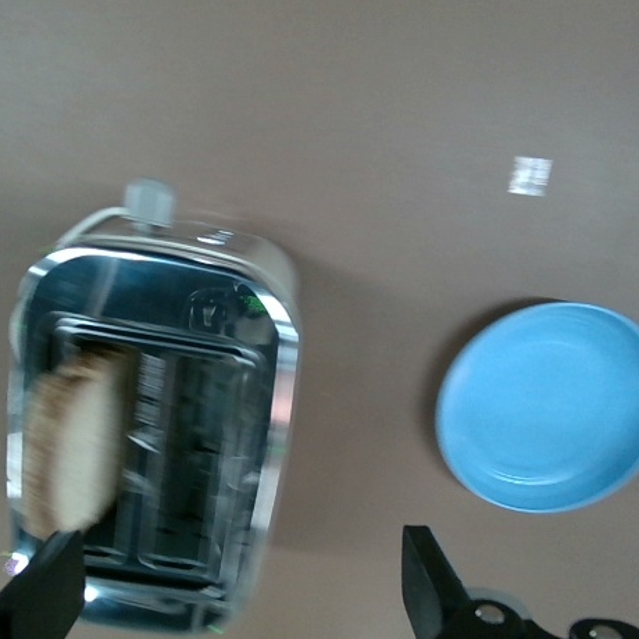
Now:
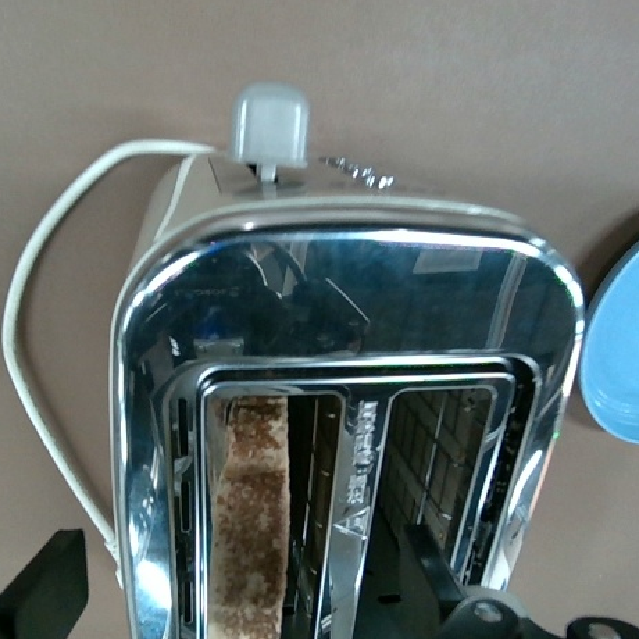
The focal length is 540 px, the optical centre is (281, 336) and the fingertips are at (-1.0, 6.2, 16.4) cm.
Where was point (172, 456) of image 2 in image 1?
[39, 364]
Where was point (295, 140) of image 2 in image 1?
[159, 211]
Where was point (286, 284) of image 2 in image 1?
[109, 278]
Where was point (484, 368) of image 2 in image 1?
[223, 349]
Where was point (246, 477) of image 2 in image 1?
[66, 376]
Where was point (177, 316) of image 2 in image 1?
[50, 285]
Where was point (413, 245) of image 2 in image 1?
[178, 267]
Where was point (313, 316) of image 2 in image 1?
[120, 297]
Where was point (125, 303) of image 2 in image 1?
[28, 276]
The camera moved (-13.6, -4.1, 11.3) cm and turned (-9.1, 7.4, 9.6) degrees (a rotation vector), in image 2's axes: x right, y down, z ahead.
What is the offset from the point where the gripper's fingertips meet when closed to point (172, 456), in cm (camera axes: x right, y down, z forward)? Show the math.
Match in image 1: (39, 364)
Lens distortion: small
With the camera's turn undone = (39, 364) rotated by (9.1, -7.4, -9.6) degrees = (-48, 326)
Shift in x = -48 - 172 = -220 px
Pixels from centre = -48 - 281 = -329 px
Depth = (focal length * move right - pixels from centre * move ahead) / shift = (540 * (-13.6) - (-329) * 11.3) / (-220) = (-7344 - (-3717.7)) / (-220) = -3626.3 / (-220) = 16.5 cm
Right of the camera = (x - centre x) * depth / focal length = (172 - 281) * 16.5 / 540 = -3.3 cm
Down from the camera = (y - centre y) * depth / focal length = (456 - 336) * 16.5 / 540 = 3.7 cm
From the fingertips = (right, down, depth) - fingertips = (-3.3, 3.7, 16.5) - (-1.0, 6.2, 16.4) = (-2.3, -2.5, 0.1) cm
Between the fingers? no
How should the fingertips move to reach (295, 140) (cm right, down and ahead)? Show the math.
Match in image 1: (159, 211)
Lens distortion: small
With the camera's turn undone = (159, 211) rotated by (9.1, -7.4, -9.6) degrees = (46, 140)
Shift in x = 46 - 295 = -249 px
Pixels from centre = 46 - 281 = -235 px
Depth = (focal length * move right - pixels from centre * move ahead) / shift = (540 * (-13.6) - (-235) * 11.3) / (-249) = (-7344 - (-2655.5)) / (-249) = -4688.5 / (-249) = 18.8 cm
Right of the camera = (x - centre x) * depth / focal length = (295 - 281) * 18.8 / 540 = 0.5 cm
Down from the camera = (y - centre y) * depth / focal length = (140 - 336) * 18.8 / 540 = -6.8 cm
From the fingertips = (right, down, depth) - fingertips = (0.5, -6.8, 18.8) - (-1.0, 6.2, 16.4) = (1.5, -13.0, 2.4) cm
Between the fingers? no
